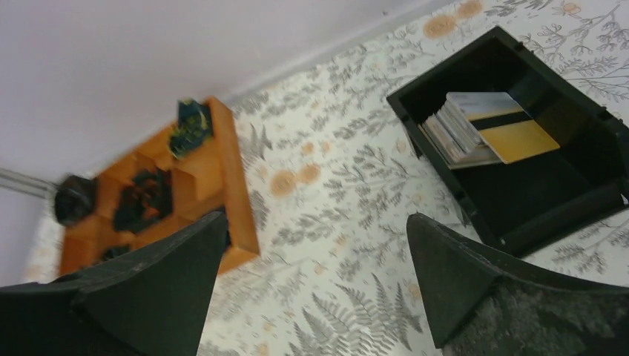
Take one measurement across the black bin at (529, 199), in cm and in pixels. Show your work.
Actual size ~ 18.2 cm
Edge pixels: (462, 48), (579, 227)
Size in pixels = sqrt((579 - 462)**2 + (227 - 48)**2) = 214 px
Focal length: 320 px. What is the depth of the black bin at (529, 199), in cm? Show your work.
Distance from the camera = focal length * actual size / size in pixels = 320 * 18.2 / 214 = 27.2 cm
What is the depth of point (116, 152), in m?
0.642
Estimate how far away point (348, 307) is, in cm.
33.5
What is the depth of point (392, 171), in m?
0.369
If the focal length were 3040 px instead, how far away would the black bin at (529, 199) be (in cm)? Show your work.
Distance from the camera = focal length * actual size / size in pixels = 3040 * 18.2 / 214 = 258.5 cm
